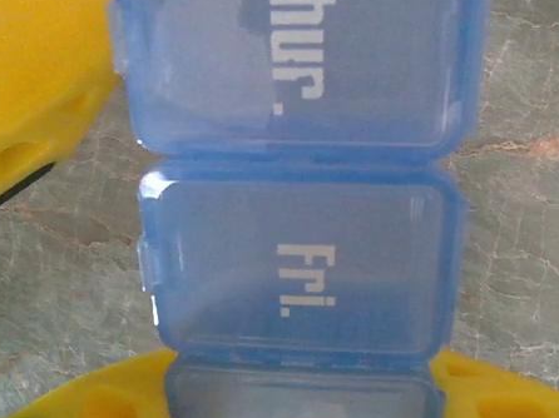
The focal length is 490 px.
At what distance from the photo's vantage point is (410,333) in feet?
0.210

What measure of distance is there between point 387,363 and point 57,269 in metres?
0.255

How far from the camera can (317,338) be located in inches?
2.61

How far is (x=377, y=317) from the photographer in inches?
2.51

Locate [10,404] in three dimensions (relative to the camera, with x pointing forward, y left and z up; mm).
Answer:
(305, 158, -115)

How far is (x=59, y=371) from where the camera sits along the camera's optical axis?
0.948 ft

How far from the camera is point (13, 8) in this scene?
0.070 meters

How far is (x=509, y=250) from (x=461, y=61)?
172 millimetres

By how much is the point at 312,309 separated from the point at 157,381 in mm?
30

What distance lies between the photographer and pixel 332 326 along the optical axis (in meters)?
0.065

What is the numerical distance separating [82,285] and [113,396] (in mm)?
219

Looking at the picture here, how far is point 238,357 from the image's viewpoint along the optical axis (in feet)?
0.225

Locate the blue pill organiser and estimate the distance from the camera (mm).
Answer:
[300,179], 58 mm

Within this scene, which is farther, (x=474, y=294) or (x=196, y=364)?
(x=474, y=294)

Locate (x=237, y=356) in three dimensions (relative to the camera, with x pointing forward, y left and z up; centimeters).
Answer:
(6.9, 0.6, -2.0)

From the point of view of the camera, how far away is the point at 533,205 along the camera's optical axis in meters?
0.195

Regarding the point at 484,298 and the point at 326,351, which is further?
the point at 484,298

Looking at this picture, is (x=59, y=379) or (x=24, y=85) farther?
(x=59, y=379)
